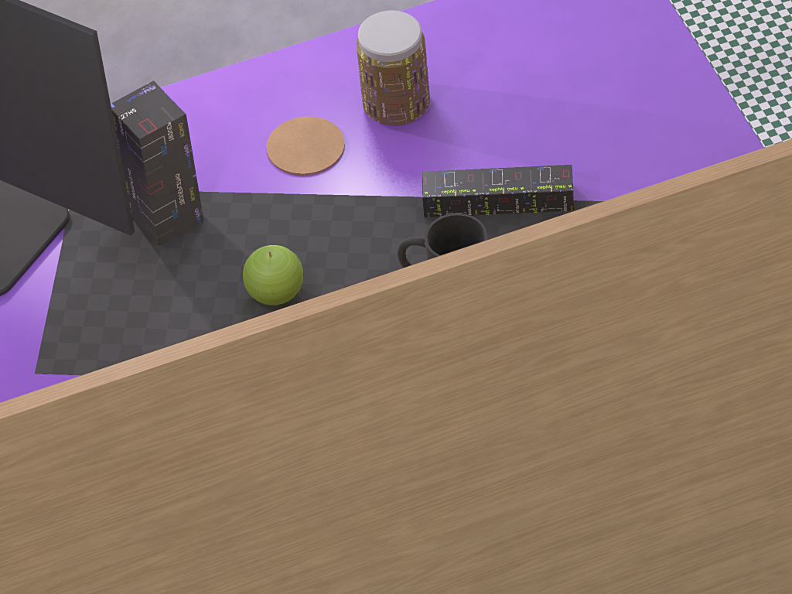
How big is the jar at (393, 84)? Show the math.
Actual span ≈ 14.7 cm
Opposite edges: (388, 10), (397, 125)
Span in the image = √((397 − 388)² + (125 − 10)²) = 115 px
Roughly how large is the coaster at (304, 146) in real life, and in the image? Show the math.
Actual span ≈ 9.8 cm
Opposite edges: (267, 146), (344, 146)
Span in the image = 344 − 267 = 77 px
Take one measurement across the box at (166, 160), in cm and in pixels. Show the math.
Actual span ≈ 9.1 cm
Opposite edges: (123, 169), (193, 156)
Span in the image = √((193 − 123)² + (169 − 156)²) = 71 px
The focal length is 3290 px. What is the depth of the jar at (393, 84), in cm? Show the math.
Distance from the camera = focal length × actual span ÷ span in the image = 3290 × 14.7 ÷ 115 = 420.5 cm
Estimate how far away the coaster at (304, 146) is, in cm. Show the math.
Distance from the camera = focal length × actual span ÷ span in the image = 3290 × 9.8 ÷ 77 = 418.7 cm
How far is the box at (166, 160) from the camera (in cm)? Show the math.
Distance from the camera = focal length × actual span ÷ span in the image = 3290 × 9.1 ÷ 71 = 421.7 cm
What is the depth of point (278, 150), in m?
4.15
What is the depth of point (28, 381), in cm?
393.6
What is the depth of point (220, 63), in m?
4.54
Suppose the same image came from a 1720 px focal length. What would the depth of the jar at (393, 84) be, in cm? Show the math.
Distance from the camera = focal length × actual span ÷ span in the image = 1720 × 14.7 ÷ 115 = 219.9 cm
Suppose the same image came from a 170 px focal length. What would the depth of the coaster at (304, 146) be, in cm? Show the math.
Distance from the camera = focal length × actual span ÷ span in the image = 170 × 9.8 ÷ 77 = 21.6 cm
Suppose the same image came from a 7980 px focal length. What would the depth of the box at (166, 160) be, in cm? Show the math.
Distance from the camera = focal length × actual span ÷ span in the image = 7980 × 9.1 ÷ 71 = 1022.8 cm
